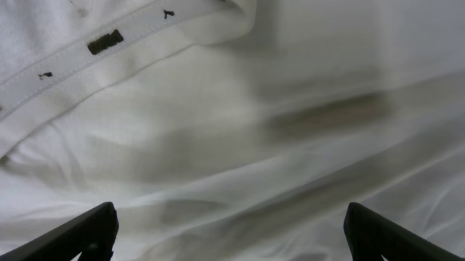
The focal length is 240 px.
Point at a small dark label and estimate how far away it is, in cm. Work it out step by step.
Pixel: (105, 41)
Endpoints: (89, 50), (120, 34)
Span in pixels = √((120 − 89)² + (50 − 34)²) = 35 px
True span ≈ 1.5 cm
Depth = focal length × true span / span in pixels = 240 × 1.5 / 35 = 10.3 cm
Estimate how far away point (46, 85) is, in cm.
10.3
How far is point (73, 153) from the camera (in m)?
0.119
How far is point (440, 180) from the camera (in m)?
0.164
